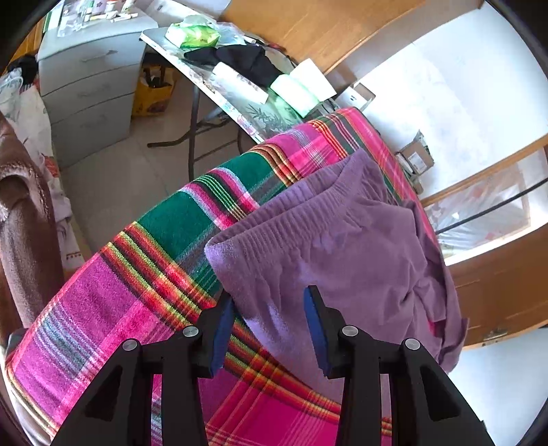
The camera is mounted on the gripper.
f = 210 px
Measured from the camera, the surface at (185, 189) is 13.2 centimetres away.
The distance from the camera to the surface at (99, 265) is 8.5 centimetres.
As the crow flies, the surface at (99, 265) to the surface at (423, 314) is 42.1 centimetres.
